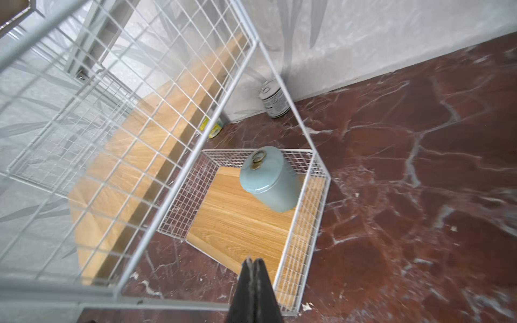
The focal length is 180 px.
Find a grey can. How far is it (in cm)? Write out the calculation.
Position in the image: (273, 97)
Opposite edges: (264, 82), (281, 115)
Size in the image = √((281 - 264)² + (115 - 82)²) = 37 px
Actual size ≈ 9.6 cm
Distance from the camera = focal length · actual size / size in the image = 180 · 9.6 / 37 = 46.7 cm
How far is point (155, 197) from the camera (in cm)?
10.5
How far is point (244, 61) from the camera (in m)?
0.15
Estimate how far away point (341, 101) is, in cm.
38.8
